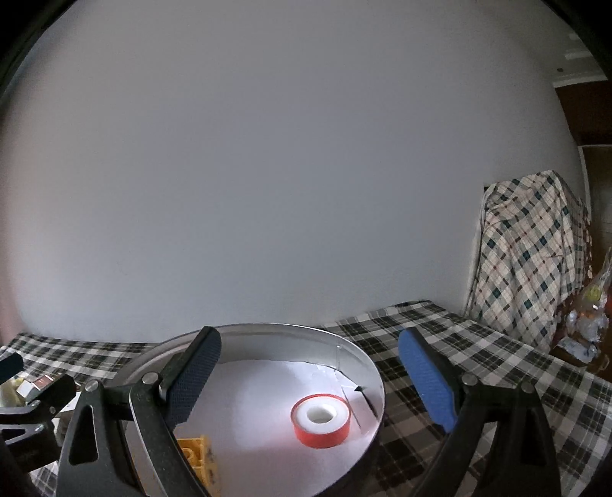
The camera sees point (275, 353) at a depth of 0.310 m.
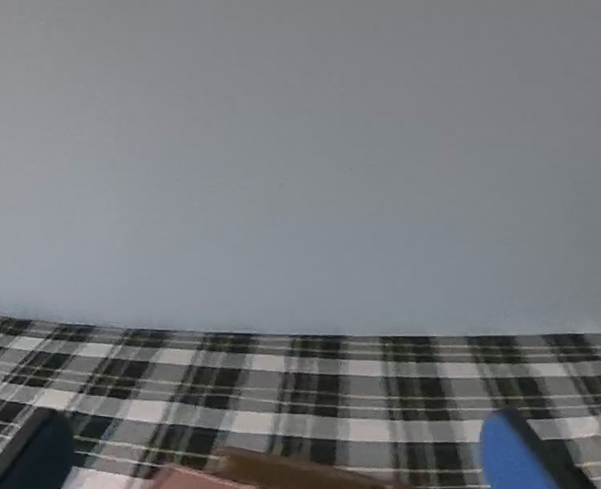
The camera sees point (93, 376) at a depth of 0.324 m.
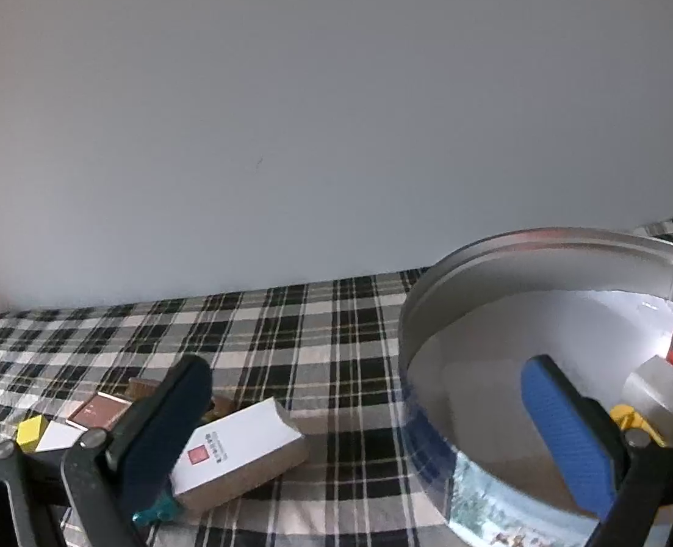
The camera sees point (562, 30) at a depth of 0.279 m.
